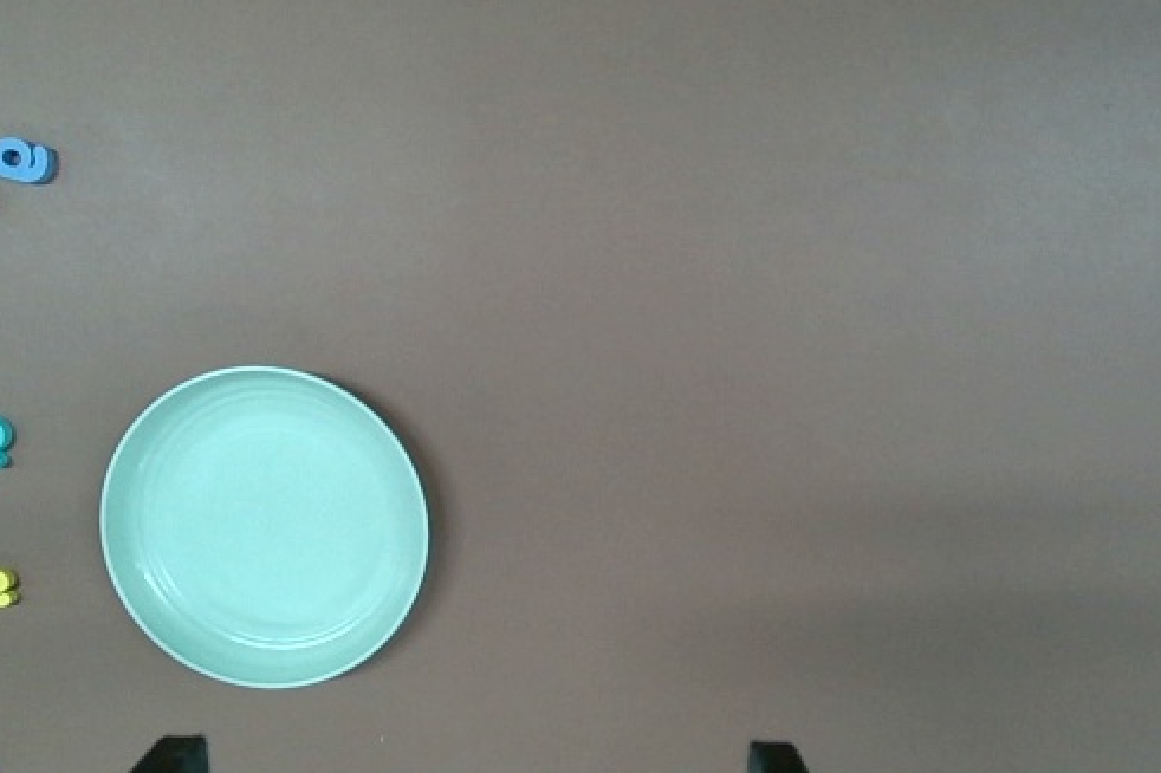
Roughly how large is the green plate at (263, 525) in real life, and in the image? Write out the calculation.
True size ≈ 19.8 cm
Edge pixels: (100, 528), (429, 528)
Apparent size = 429 - 100 = 329 px
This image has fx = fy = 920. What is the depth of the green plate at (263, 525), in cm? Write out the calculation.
Depth = focal length · true size / apparent size = 920 · 19.8 / 329 = 55.4 cm
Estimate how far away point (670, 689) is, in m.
0.582
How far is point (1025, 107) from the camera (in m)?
0.531
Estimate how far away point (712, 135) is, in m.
0.537
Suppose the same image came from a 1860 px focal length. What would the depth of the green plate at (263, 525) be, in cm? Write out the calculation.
Depth = focal length · true size / apparent size = 1860 · 19.8 / 329 = 111.9 cm
